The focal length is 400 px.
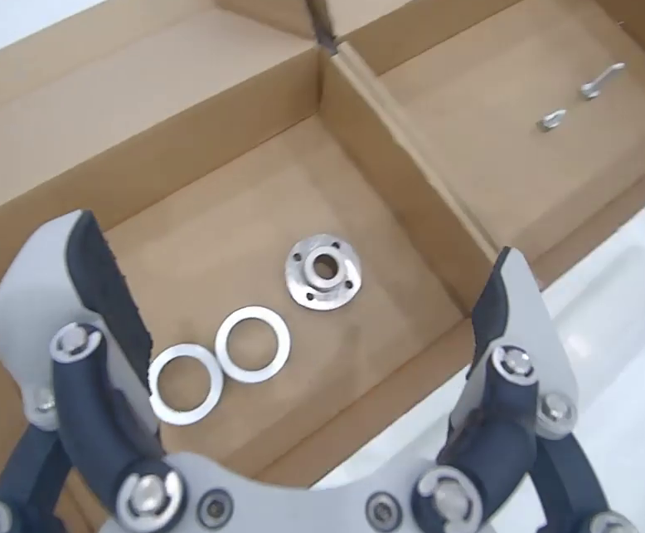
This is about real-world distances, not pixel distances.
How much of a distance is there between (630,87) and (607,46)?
0.048m

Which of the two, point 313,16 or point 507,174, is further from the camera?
point 507,174

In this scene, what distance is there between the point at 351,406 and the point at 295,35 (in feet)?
0.875

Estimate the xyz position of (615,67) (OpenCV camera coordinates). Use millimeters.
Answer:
(251, -168, 326)

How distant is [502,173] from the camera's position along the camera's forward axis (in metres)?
0.335

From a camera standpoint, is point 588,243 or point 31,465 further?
point 588,243

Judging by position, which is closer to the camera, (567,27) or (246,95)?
(246,95)

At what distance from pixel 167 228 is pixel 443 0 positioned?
0.285m

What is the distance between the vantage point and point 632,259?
33.6 cm

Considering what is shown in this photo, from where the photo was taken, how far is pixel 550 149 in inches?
13.59

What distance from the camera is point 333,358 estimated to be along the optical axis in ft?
0.939

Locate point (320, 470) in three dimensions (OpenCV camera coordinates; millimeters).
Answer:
(-1, 107, 217)

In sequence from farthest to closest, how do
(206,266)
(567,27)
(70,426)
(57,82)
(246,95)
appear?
(567,27) > (57,82) > (206,266) > (246,95) > (70,426)

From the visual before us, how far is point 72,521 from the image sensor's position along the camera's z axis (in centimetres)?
23.0

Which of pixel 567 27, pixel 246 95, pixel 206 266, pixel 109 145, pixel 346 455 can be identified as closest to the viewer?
pixel 346 455

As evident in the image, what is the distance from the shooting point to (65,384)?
0.068 m

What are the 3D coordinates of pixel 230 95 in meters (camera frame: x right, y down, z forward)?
(-0.063, -0.117, 0.260)

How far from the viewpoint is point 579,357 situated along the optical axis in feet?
1.020

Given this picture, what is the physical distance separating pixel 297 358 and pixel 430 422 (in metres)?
0.103

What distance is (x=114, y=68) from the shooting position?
30.3 centimetres

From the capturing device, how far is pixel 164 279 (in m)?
0.285

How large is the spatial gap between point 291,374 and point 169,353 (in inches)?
3.30

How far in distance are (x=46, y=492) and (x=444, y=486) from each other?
2.95 inches
